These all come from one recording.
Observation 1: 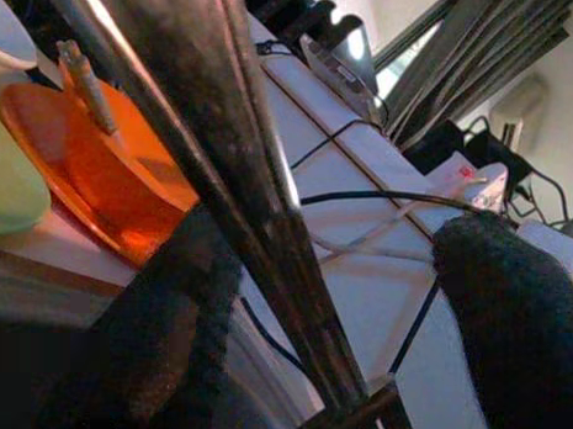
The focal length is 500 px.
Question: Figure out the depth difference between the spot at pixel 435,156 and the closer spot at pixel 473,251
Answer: Around 19.9 in.

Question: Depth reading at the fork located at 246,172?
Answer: Around 2.5 in.

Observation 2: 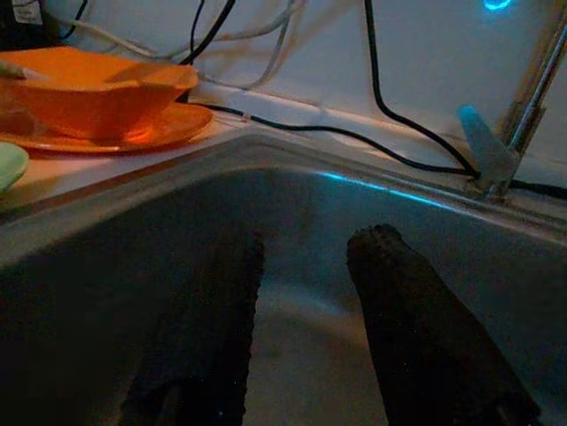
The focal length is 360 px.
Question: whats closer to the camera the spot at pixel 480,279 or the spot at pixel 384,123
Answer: The spot at pixel 480,279.

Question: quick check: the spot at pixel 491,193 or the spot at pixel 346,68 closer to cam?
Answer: The spot at pixel 491,193.

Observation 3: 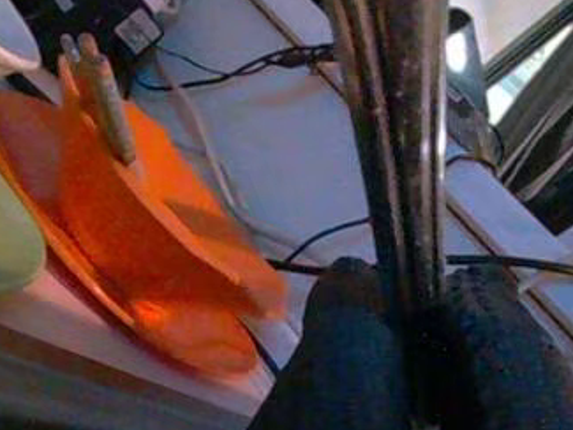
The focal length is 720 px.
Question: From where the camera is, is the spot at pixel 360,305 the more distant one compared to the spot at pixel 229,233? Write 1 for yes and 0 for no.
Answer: 0

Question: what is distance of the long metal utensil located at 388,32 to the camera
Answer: Around 2.7 in.

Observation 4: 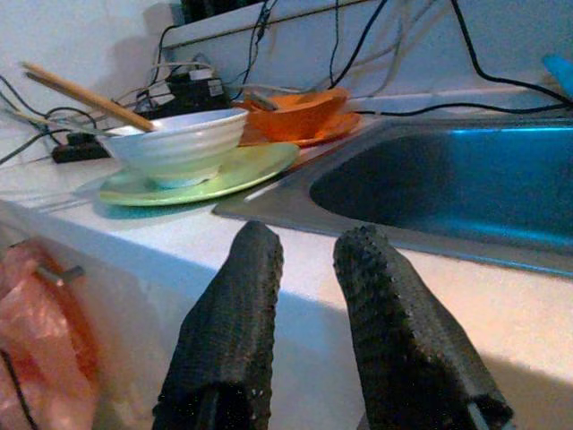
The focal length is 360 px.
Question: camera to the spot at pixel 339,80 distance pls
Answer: Around 24.7 in.

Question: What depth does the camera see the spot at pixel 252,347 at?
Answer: Around 2.4 in.

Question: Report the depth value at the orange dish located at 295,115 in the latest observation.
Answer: Around 20.1 in.

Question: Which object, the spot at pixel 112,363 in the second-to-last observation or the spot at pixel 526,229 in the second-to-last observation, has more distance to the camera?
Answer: The spot at pixel 526,229 in the second-to-last observation.

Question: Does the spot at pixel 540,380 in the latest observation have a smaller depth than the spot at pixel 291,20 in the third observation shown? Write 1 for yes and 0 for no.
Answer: 1

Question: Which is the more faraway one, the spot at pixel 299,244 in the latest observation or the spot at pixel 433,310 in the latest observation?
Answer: The spot at pixel 299,244 in the latest observation.

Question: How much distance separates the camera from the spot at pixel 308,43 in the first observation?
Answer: Around 22.3 in.

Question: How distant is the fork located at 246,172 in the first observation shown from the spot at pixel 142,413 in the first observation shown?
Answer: Around 1.2 in.

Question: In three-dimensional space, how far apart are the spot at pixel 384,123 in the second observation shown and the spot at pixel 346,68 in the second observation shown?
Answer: Around 3.1 in.

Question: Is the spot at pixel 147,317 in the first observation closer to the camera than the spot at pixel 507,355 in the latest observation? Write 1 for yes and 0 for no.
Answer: 1

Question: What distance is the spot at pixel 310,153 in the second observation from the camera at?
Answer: Around 15.4 in.

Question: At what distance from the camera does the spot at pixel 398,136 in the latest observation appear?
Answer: Around 21.2 in.

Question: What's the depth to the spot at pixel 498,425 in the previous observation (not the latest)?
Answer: Around 2.5 in.

